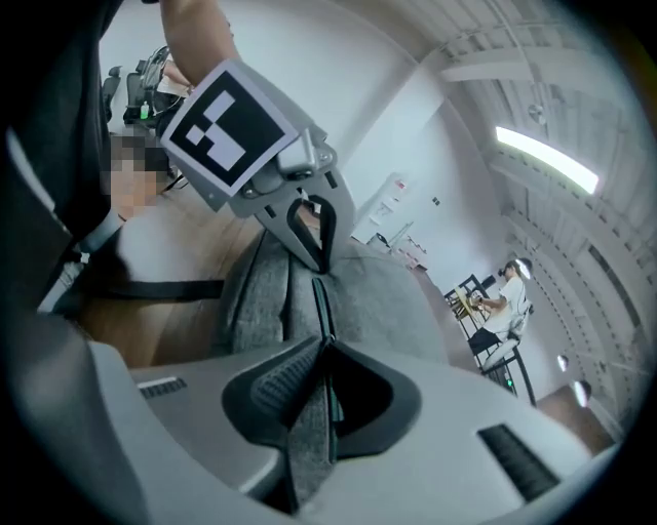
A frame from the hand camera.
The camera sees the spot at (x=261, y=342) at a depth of 0.1 m.
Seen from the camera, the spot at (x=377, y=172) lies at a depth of 2.0 m.
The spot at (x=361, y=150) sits 1.8 m from the camera.
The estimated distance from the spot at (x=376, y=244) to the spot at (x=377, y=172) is 1.1 m.
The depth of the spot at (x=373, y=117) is 1.5 m.
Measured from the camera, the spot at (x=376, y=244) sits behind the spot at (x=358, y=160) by 0.6 m.
